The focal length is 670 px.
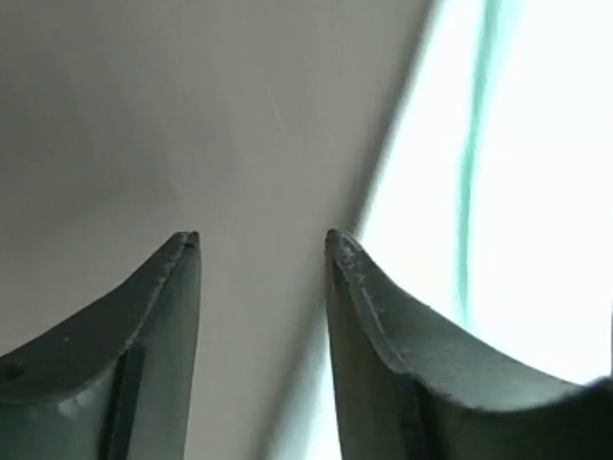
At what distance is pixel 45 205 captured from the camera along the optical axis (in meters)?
0.150

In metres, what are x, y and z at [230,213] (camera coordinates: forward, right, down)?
(0.186, -0.022, -0.005)

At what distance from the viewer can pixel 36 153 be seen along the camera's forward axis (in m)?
0.145

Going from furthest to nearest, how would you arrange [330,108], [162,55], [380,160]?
[380,160] → [330,108] → [162,55]

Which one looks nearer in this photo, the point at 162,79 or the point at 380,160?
the point at 162,79

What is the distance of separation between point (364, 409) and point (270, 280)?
0.395 feet

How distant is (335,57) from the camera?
0.194 metres

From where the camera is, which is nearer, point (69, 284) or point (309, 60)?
point (69, 284)

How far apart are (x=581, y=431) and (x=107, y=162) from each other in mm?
139

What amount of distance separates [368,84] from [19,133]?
10.7 cm

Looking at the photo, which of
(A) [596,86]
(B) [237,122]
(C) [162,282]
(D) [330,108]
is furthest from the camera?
(A) [596,86]

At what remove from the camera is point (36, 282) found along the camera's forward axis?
6.10 inches

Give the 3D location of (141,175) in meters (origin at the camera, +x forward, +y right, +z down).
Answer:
(0.164, -0.042, -0.014)

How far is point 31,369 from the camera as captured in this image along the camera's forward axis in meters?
0.074

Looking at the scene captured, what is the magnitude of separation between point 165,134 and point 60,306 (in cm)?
4.9

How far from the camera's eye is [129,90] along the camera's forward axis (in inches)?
6.10

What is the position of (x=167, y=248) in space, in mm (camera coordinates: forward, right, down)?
(131, -28, 3)

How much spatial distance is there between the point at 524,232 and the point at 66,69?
20.6 cm

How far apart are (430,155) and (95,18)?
0.128 m

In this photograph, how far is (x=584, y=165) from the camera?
11.94 inches

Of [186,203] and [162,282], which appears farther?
[186,203]

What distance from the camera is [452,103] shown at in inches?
9.17

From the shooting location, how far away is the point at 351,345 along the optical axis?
9.7 cm
